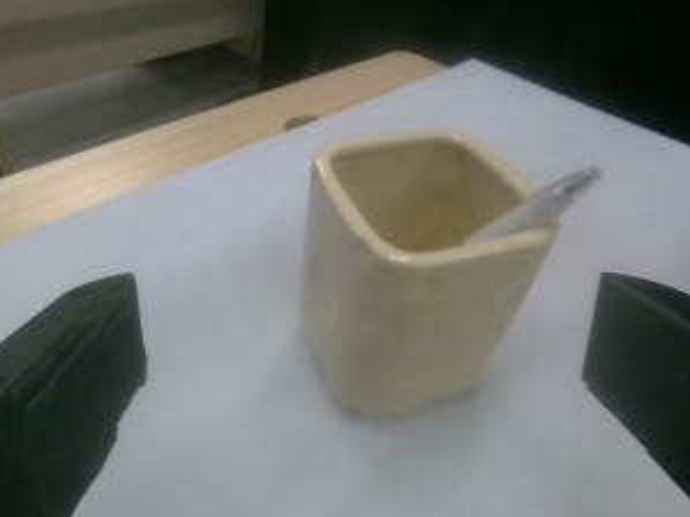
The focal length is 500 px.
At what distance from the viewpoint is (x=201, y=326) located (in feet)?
0.881

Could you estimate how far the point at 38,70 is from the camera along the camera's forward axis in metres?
1.285

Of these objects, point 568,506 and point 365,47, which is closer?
point 568,506

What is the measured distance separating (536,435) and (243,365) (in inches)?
5.84

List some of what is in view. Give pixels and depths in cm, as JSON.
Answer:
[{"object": "cup", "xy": [418, 273], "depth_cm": 16.8}]

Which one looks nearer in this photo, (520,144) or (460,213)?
(460,213)

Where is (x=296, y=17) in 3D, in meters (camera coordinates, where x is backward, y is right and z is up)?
(-1.476, -0.145, 0.712)

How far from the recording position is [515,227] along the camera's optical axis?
189 mm

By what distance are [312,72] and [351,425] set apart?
1.488 meters

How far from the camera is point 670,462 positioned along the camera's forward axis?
78 millimetres

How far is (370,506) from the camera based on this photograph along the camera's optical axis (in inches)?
8.35

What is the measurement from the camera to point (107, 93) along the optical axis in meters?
1.804

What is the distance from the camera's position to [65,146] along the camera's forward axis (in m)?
1.539

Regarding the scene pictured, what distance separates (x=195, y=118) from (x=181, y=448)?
1.122ft

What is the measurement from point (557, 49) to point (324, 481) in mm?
737

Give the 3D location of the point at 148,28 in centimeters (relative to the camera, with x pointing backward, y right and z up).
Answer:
(-148.7, -59.7, 69.7)

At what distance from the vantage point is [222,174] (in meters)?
0.373

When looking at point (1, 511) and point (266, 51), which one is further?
point (266, 51)
